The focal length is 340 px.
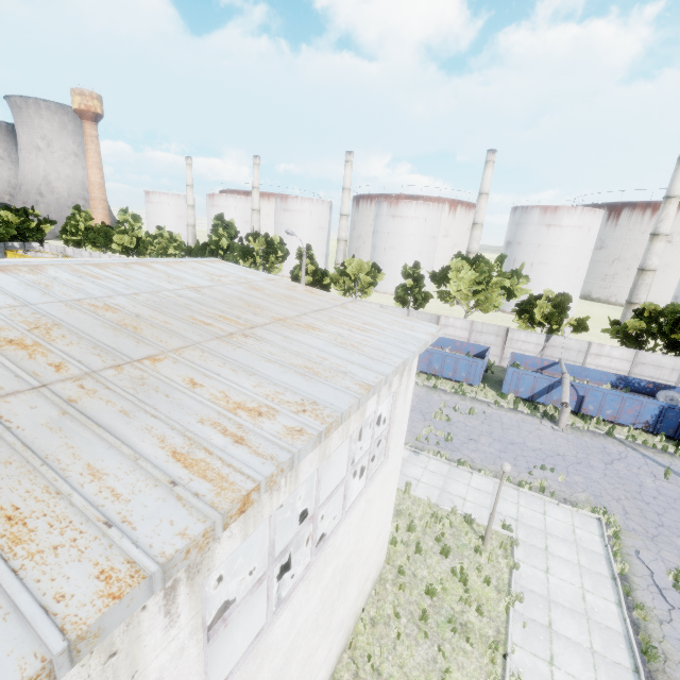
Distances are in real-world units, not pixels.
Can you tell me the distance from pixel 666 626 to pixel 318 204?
2948 inches

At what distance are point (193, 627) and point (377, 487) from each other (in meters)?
5.54

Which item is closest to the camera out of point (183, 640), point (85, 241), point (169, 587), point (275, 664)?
point (169, 587)

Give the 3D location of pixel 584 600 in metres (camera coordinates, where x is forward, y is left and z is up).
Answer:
(10.65, -7.67, -8.17)

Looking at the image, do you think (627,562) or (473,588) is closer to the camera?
(473,588)

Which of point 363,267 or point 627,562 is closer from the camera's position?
point 627,562

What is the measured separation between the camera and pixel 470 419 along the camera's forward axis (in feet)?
69.7

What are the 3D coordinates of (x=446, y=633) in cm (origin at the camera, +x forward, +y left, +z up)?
(940, -295, -812)

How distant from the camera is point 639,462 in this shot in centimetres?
1825

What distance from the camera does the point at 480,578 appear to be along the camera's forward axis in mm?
11062

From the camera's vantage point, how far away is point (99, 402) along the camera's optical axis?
11.8 ft

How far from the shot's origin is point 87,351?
14.9 ft

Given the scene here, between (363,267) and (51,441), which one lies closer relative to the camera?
(51,441)

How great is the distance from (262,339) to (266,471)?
128 inches

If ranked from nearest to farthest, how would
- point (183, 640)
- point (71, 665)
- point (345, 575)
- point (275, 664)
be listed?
1. point (71, 665)
2. point (183, 640)
3. point (275, 664)
4. point (345, 575)

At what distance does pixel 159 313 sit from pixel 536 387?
2478 centimetres

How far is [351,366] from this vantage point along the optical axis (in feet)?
18.5

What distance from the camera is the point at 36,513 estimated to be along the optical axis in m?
2.35

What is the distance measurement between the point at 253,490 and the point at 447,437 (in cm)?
1770

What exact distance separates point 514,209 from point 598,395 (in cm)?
4406

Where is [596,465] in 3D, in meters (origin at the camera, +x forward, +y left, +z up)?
(17.62, -13.30, -6.53)

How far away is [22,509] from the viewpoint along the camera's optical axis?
2.36 metres

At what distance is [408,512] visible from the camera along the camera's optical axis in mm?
13320
